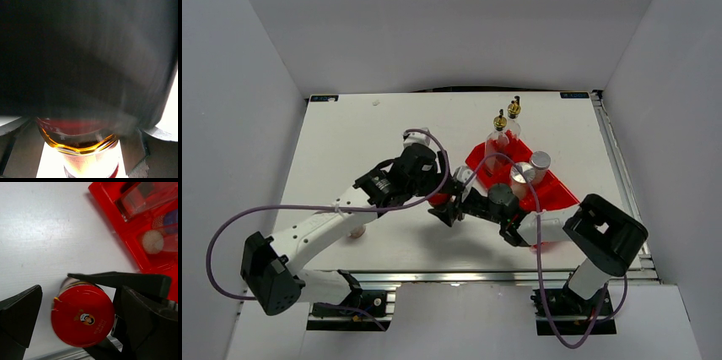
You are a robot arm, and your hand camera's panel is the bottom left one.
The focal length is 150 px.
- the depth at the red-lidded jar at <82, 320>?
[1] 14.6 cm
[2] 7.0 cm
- [1]
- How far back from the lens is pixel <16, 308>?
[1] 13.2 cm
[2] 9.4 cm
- [2]
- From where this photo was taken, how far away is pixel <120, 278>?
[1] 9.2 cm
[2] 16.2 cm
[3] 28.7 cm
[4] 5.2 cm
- [2]
